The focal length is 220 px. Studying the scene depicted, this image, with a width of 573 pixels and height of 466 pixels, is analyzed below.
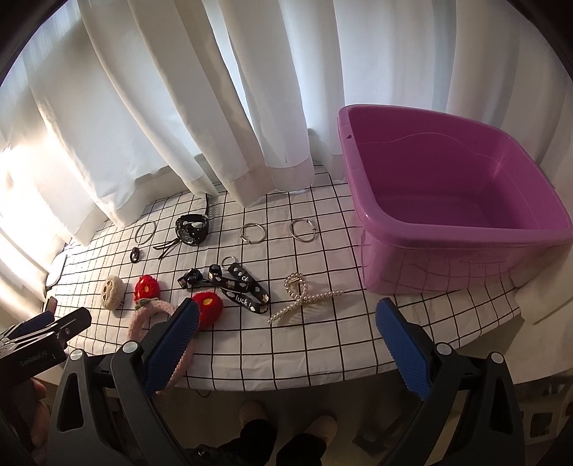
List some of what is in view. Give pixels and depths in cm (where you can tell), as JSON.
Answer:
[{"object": "purple tub", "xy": [462, 251]}, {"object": "table", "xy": [322, 344], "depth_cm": 28.6}]

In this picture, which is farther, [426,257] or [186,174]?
[186,174]

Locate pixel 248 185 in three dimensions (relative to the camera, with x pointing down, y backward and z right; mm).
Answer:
(-116, -423, -78)

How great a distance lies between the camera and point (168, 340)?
0.08 metres

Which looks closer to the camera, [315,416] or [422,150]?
[422,150]

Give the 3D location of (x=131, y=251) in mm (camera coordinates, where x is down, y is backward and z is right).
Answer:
(17, -448, -386)

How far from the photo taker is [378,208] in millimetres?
165

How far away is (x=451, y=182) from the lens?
0.36 metres

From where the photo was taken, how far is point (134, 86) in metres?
0.23

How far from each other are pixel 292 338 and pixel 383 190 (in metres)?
0.32

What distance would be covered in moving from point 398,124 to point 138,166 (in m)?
0.59

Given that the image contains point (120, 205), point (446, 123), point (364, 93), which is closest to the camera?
point (446, 123)

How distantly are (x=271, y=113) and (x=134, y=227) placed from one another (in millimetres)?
465

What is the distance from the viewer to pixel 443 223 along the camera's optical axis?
0.36 m

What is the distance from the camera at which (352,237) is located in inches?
14.92

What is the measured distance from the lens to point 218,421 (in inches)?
31.26

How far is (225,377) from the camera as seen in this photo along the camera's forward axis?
27.2cm

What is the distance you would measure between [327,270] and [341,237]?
0.07m
